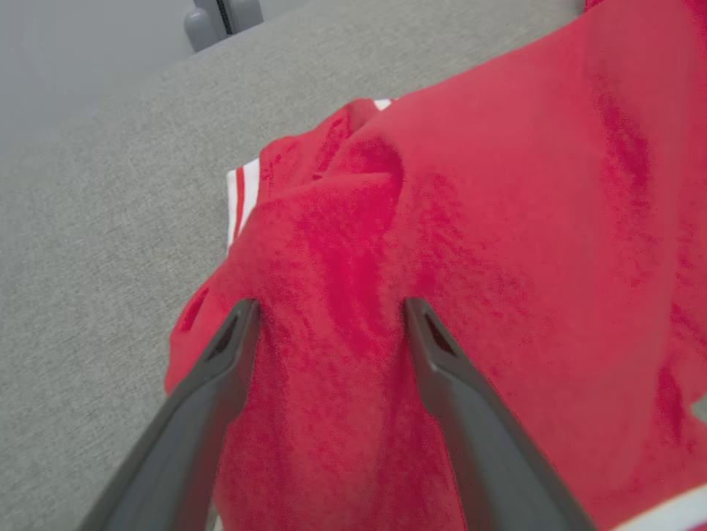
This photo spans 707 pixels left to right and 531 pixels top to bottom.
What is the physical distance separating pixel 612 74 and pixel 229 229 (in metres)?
0.190

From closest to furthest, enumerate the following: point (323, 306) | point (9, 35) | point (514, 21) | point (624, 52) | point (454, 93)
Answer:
point (323, 306), point (454, 93), point (624, 52), point (514, 21), point (9, 35)

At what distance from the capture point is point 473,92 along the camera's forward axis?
0.148 metres

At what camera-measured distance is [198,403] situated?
0.228 feet

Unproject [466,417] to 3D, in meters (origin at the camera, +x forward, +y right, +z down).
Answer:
(0.067, 0.022, 0.029)

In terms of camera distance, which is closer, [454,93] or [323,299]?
[323,299]

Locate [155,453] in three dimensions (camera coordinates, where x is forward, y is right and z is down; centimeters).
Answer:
(5.9, -3.4, 3.2)

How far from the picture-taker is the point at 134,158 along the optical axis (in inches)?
7.96

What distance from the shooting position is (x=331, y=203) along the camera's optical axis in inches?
4.30

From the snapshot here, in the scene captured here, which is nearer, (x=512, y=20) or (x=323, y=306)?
(x=323, y=306)

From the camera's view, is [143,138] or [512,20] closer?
[143,138]

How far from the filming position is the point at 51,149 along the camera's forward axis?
0.719 feet

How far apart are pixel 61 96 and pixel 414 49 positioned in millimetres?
504

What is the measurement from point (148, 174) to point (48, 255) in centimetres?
6.5

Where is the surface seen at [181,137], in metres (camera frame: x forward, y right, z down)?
(0.206, -0.099, -0.074)

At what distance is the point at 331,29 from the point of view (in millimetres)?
248

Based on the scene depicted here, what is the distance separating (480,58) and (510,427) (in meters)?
0.218

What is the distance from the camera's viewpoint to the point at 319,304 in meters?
0.105

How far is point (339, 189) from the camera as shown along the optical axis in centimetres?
11.0

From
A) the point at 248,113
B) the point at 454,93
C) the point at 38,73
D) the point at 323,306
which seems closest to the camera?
the point at 323,306

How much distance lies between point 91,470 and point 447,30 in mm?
296

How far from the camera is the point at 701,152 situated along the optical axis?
153 millimetres

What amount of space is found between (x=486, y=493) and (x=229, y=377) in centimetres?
5.5
